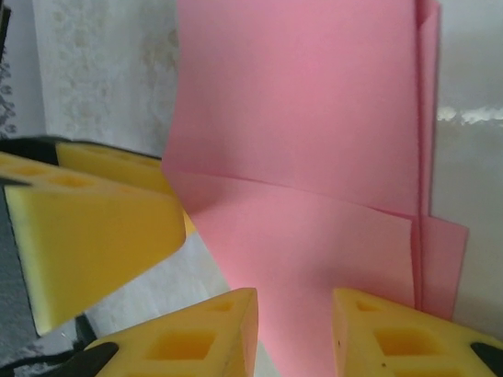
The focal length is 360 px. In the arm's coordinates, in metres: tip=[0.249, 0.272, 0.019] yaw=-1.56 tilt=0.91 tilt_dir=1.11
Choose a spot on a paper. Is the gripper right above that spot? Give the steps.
Paper: pixel (295, 245)
Where the gripper would land: (322, 294)
Gap right in the picture ≈ -0.011 m
Gap up in the picture ≈ 0.012 m
Picture right, in the arm's axes = (cos(yaw), sin(yaw)) = (cos(-1.56), sin(-1.56)) = (0.011, -1.000)
Picture up, in the arm's axes = (-sin(yaw), cos(yaw)) = (1.000, 0.011)
Move = gap right * picture right + gap up * picture up = -0.011 * (0.011, -1.000) + 0.012 * (1.000, 0.011) = (0.012, 0.011) m
New position = tip + move = (0.249, 0.272) + (0.012, 0.011) = (0.261, 0.283) m
Length of the move = sqrt(0.012^2 + 0.011^2) = 0.016 m
Lined up (within 0.02 m)? 0.016 < 0.02, so yes
